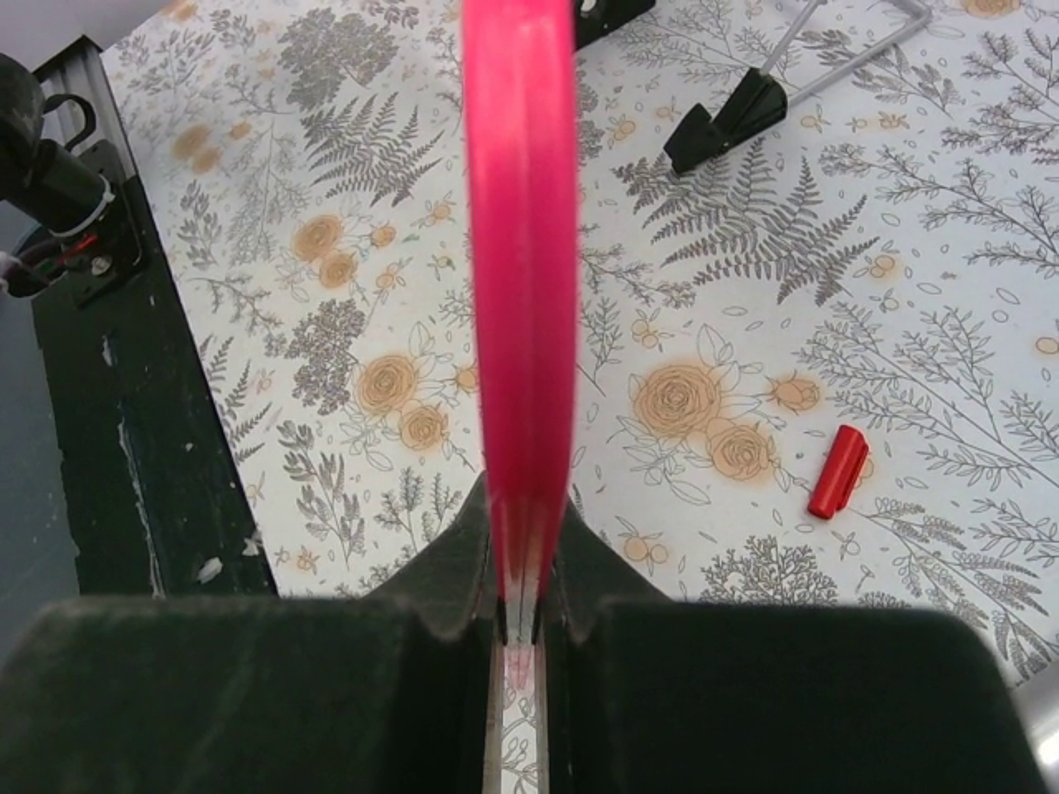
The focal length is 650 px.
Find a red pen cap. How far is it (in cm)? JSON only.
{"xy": [848, 455], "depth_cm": 28.2}
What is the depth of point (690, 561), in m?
0.292
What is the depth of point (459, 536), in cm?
10.4
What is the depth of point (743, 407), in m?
0.314
